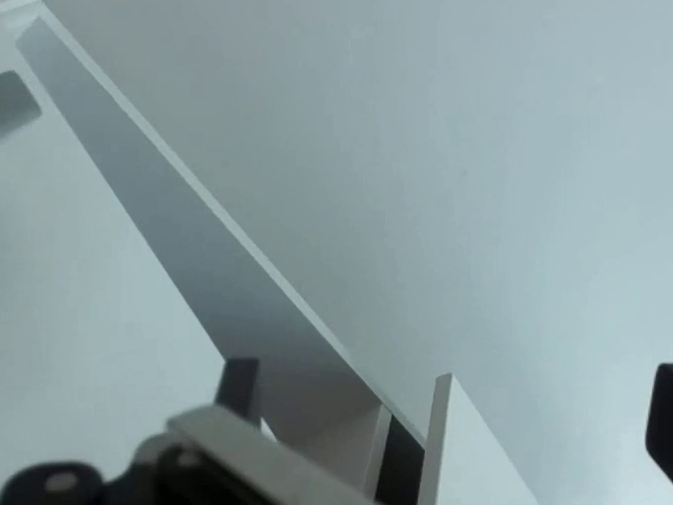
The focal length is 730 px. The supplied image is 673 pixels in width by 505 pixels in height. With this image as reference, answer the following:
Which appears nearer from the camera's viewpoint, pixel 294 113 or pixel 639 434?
pixel 294 113

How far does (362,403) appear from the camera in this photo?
386 millimetres

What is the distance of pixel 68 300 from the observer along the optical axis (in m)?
0.202

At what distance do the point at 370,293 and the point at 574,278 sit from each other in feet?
0.374

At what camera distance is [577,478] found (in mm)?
469

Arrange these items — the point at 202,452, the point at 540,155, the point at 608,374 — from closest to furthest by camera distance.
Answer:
1. the point at 202,452
2. the point at 540,155
3. the point at 608,374

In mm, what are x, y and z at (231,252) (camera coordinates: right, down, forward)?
(-52, 0, 361)

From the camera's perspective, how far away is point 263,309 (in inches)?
14.67

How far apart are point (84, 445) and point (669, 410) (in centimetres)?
14.2

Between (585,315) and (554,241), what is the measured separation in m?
0.051

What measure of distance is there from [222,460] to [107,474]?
0.101 metres

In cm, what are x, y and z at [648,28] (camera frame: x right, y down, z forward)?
(13.8, -9.9, 33.4)

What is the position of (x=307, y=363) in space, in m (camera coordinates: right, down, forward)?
(-0.015, 0.059, 0.382)

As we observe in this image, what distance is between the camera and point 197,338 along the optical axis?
0.816ft

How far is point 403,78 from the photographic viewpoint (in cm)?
36.5

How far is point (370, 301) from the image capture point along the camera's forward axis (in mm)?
433

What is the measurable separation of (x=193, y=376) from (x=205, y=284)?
5.30 inches

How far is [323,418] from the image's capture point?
1.296 feet

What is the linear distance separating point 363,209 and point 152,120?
0.124 metres

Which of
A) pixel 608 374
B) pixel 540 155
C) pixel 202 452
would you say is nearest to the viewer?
pixel 202 452

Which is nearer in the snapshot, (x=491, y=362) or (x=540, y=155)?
(x=540, y=155)

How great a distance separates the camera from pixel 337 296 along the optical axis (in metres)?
0.435

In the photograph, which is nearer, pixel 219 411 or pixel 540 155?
pixel 219 411
